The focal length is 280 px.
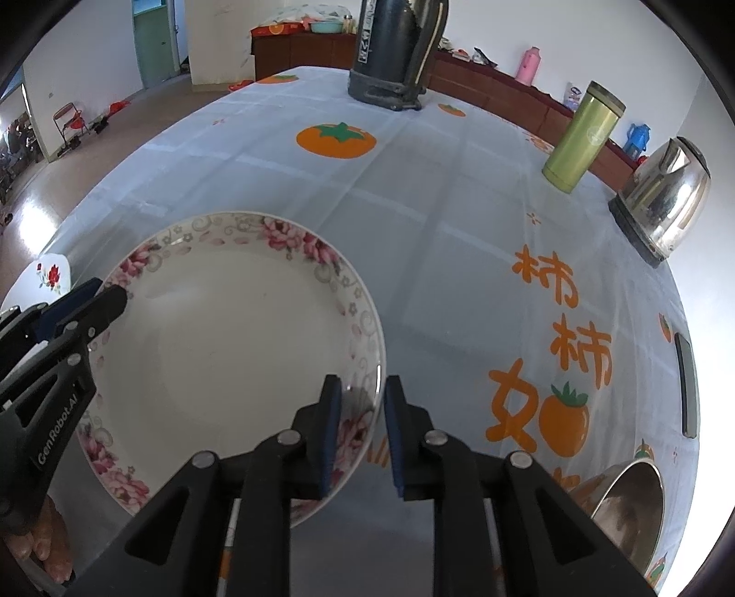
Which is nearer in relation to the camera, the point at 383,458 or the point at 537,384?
the point at 383,458

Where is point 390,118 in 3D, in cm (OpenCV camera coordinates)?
(4.3, -27.0, 31.8)

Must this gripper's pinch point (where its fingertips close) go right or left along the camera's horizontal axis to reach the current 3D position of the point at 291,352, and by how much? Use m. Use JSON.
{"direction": "left", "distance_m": 0.036}

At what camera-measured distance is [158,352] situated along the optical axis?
131 millimetres

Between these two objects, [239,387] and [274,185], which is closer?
[239,387]

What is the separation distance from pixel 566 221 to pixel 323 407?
0.350m

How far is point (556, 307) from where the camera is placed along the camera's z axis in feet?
0.635

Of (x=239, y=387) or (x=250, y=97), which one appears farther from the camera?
(x=250, y=97)

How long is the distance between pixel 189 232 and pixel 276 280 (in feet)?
0.215

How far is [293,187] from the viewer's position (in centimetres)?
21.9

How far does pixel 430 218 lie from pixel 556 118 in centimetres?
198.6

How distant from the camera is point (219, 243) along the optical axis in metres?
0.153

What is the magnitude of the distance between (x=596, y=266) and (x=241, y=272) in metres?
0.351

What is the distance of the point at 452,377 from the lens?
0.156 metres

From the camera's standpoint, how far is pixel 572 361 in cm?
17.1

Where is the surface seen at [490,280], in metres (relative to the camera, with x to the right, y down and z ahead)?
(0.099, -0.026, 0.195)

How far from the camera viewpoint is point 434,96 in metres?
0.412

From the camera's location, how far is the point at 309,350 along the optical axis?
141 millimetres

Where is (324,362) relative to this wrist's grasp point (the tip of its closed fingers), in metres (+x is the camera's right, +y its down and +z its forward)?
(-0.018, -0.013, 0.009)

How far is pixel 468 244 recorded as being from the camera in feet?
0.689

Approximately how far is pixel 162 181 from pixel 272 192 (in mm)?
136

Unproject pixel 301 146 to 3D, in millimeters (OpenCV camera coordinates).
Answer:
(-61, -177, 255)

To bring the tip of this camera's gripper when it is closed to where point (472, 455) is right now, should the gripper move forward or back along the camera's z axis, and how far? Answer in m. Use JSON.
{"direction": "back", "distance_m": 0.063}

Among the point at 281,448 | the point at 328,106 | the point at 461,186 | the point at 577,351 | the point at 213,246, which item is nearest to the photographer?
the point at 281,448

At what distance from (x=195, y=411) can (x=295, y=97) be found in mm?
446

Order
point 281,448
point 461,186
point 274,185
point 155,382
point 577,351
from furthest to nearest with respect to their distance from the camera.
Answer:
point 461,186
point 274,185
point 577,351
point 155,382
point 281,448

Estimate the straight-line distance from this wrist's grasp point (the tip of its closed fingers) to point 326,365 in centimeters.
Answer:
2.2
